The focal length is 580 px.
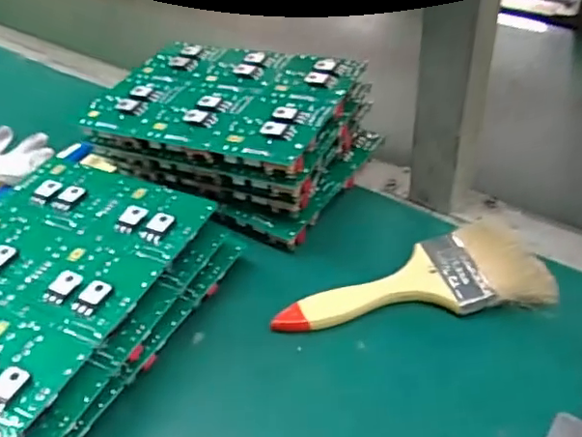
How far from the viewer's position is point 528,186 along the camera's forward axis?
2.204ft

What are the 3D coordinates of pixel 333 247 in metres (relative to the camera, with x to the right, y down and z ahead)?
(0.036, 0.024, 0.490)

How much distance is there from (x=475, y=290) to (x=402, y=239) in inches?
3.62

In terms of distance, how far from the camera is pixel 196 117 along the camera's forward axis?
0.480m

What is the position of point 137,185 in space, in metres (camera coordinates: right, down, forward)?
(-0.123, -0.027, 0.460)

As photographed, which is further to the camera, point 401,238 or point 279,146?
point 401,238

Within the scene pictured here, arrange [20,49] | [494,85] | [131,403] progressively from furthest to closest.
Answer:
[20,49] → [494,85] → [131,403]

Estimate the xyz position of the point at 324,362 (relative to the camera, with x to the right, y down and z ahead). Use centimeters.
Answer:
(2.3, 9.8, 39.5)

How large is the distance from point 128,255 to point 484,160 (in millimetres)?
482

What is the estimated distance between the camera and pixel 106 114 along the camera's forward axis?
1.658 ft

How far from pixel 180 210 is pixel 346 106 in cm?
18.2

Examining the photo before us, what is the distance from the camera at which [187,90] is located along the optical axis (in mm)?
528

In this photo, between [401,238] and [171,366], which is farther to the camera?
[401,238]

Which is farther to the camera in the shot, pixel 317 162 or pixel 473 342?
pixel 317 162

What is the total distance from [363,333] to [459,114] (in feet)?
0.584

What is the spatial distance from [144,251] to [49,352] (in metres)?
0.093

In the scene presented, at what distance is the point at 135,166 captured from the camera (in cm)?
51.5

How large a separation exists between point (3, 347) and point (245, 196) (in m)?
0.215

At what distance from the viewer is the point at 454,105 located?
435 millimetres

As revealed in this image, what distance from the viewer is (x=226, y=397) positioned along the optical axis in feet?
1.242

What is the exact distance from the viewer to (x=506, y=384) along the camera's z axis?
375 millimetres

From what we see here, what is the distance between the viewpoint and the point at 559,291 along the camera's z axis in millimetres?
418

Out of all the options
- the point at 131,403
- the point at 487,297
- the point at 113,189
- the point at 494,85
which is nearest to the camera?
the point at 131,403
